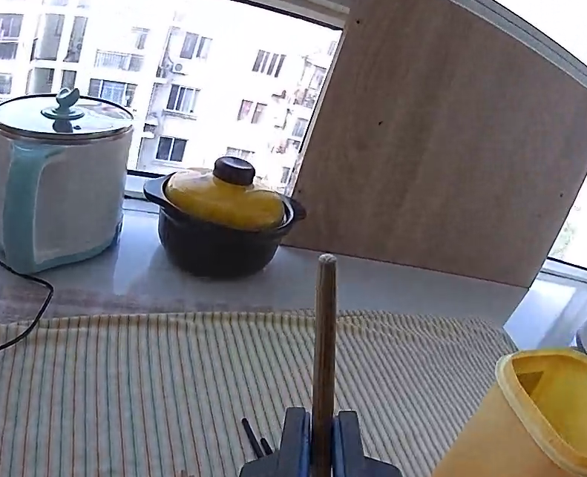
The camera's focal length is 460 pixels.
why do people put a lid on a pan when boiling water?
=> To trap heat so it boils faster
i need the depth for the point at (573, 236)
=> Around 101.0 cm.
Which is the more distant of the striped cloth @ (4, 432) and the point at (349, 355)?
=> The point at (349, 355) is more distant.
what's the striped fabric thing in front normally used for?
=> Covering a table or surface
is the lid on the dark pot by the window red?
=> No, it's yellow with a dark knob
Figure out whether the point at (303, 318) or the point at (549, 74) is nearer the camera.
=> That's the point at (303, 318).
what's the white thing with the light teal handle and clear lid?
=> An electric cooking pot
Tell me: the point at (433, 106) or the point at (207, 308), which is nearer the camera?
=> Pretty sure it's the point at (207, 308).
